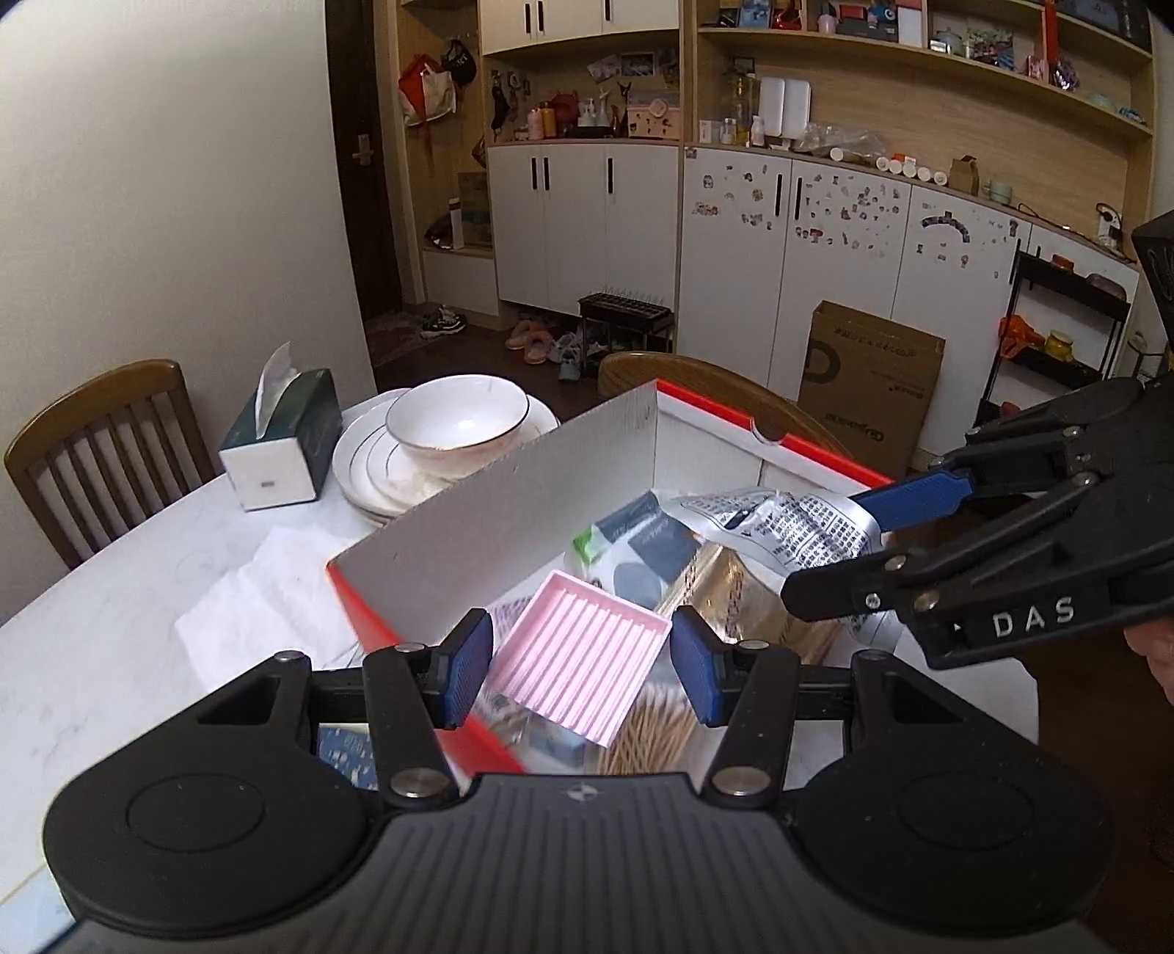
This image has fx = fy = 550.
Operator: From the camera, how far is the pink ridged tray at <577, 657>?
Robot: 6 inches, roughly.
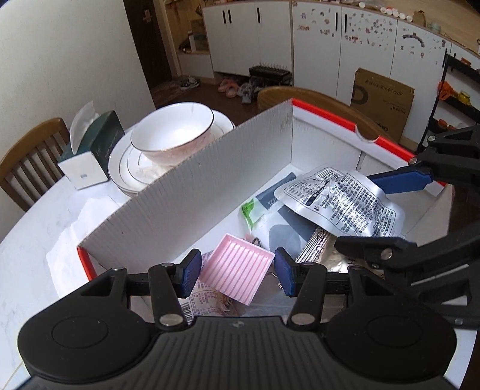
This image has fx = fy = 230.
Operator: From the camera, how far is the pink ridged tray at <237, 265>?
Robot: 6 inches, roughly.
